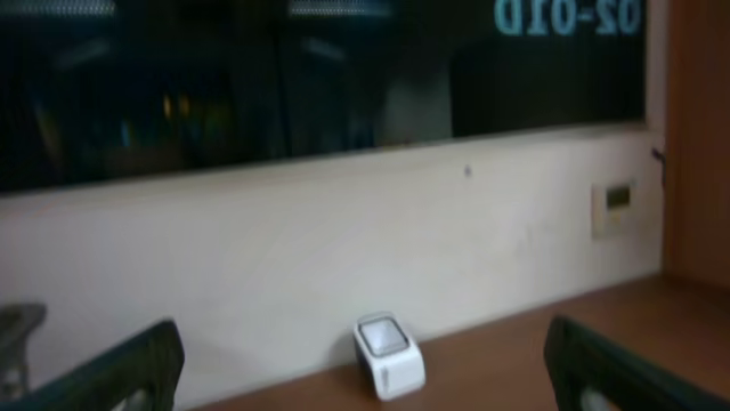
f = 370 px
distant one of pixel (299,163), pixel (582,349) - Pixel (299,163)
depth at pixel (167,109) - 0.567 m
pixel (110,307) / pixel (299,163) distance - 0.378 m
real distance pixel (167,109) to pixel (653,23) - 1.093 m
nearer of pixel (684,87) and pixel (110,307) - Pixel (110,307)
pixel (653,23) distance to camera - 0.889 m
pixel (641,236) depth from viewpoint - 0.960 m
